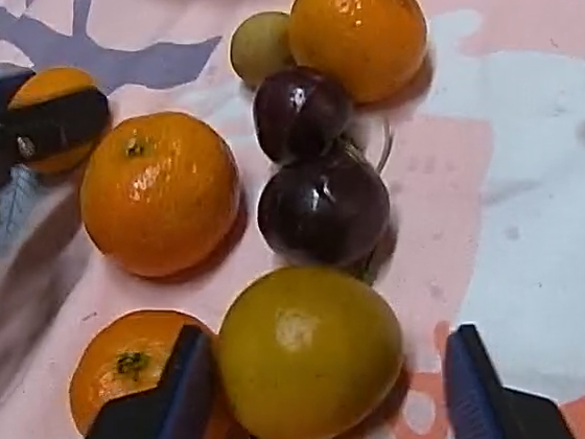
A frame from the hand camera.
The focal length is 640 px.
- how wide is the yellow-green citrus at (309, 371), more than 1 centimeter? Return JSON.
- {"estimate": true}
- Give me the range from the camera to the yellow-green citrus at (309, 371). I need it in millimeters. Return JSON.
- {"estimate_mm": 111}
